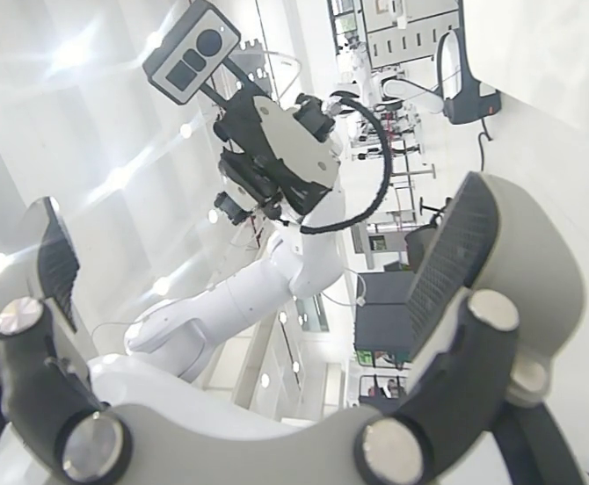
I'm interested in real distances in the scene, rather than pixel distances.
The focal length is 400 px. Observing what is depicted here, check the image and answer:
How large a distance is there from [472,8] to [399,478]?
65.5 centimetres

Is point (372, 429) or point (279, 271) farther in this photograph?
point (279, 271)

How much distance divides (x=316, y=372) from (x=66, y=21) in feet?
22.611

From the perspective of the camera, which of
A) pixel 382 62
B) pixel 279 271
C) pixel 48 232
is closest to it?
pixel 48 232

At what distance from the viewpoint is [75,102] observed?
5143mm

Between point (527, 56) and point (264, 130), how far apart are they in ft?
1.107

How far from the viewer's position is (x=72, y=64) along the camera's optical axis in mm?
5063

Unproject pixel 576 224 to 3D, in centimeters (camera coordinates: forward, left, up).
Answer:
(211.8, -135.7, 12.3)

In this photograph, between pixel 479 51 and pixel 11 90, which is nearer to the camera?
pixel 479 51

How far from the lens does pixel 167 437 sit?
0.214 ft

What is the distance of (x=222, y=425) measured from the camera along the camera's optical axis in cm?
45.7

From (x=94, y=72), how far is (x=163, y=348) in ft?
20.276

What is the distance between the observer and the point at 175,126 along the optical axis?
22.431 feet

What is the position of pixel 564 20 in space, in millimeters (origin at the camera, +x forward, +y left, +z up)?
(304, -207, 174)

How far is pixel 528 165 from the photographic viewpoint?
8.415 feet

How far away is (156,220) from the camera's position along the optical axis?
6493 mm

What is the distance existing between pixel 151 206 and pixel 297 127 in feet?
21.974

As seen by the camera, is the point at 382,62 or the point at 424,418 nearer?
the point at 424,418

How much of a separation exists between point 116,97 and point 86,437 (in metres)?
6.773

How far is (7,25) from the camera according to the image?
4.277m

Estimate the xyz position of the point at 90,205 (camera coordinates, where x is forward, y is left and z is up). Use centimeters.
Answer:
(543.7, 303.3, 56.8)

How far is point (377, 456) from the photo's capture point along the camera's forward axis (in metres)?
0.064

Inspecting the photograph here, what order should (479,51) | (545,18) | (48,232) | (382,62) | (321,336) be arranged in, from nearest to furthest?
(48,232), (545,18), (479,51), (382,62), (321,336)
